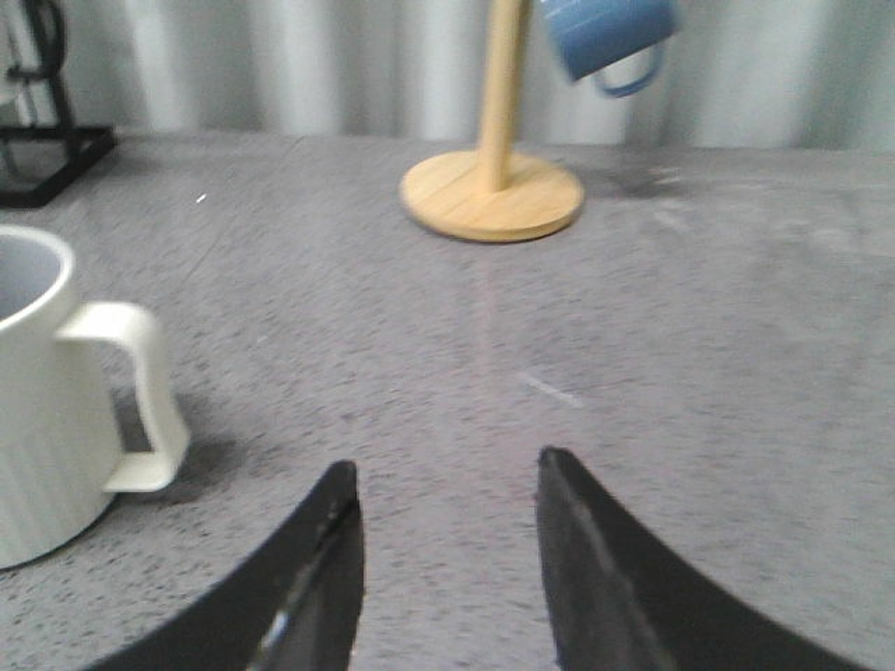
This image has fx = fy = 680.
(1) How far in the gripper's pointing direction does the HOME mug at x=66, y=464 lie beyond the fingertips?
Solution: 100 mm
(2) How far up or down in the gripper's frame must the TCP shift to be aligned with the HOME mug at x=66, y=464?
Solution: Down: 53 mm
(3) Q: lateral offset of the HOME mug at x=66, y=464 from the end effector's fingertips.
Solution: Left: 127 mm
